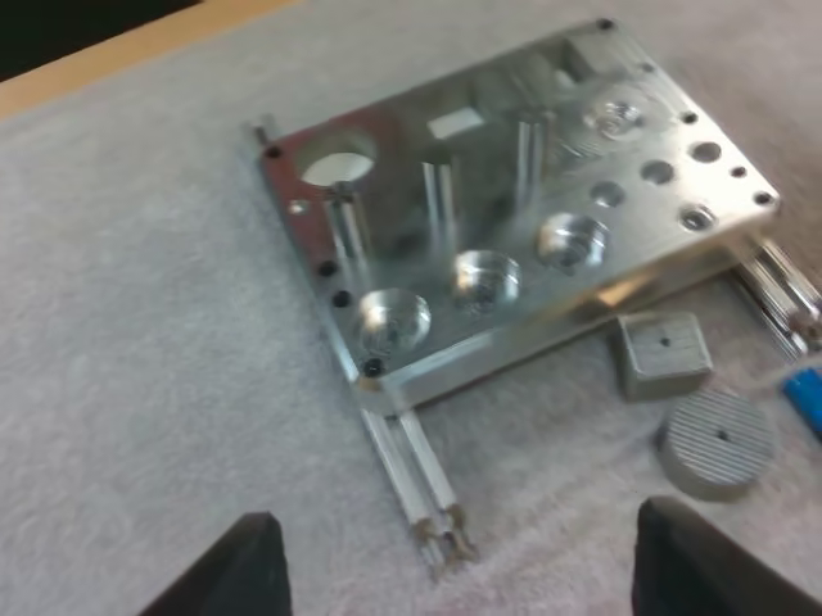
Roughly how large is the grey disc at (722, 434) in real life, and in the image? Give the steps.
Real size ≈ 5.5 cm
Edge pixels: (681, 490), (748, 400)
Size in pixels = √((748 - 681)² + (490 - 400)²) = 112 px
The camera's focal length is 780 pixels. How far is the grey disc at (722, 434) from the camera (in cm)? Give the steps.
Depth = focal length · real size / size in pixels = 780 · 5.5 / 112 = 38.3 cm
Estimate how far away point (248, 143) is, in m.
0.52
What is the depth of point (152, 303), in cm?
48.8
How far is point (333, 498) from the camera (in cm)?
41.0
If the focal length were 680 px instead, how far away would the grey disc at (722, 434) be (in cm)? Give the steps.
Depth = focal length · real size / size in pixels = 680 · 5.5 / 112 = 33.4 cm
